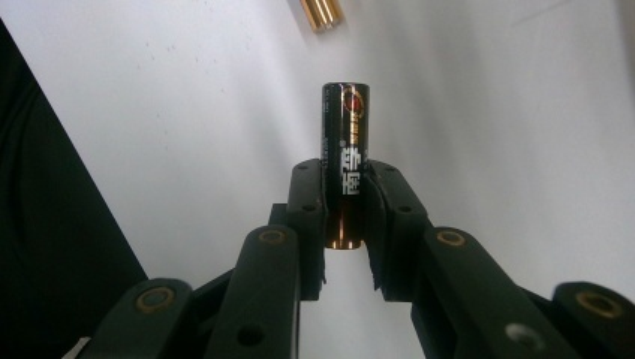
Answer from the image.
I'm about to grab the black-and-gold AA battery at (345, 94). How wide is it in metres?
0.014 m
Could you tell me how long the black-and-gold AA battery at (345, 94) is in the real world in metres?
0.052 m
